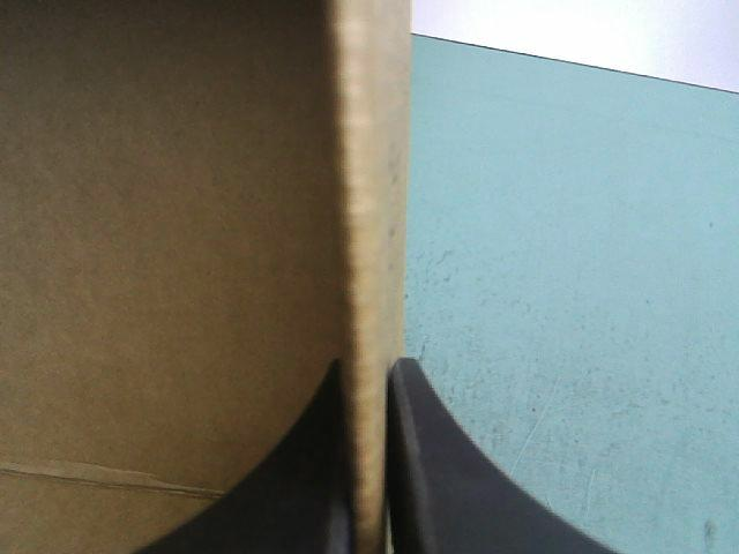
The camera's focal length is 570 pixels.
the point at (477, 29) depth value - 52.0 cm
the point at (442, 266) observed depth - 42.0 cm
depth to the point at (610, 494) - 35.2 cm
the point at (477, 29) distance from the point at (435, 503) - 51.4 cm
the point at (499, 267) vs the point at (435, 503) closest - The point at (435, 503)
the point at (203, 346) camera range - 17.0 cm
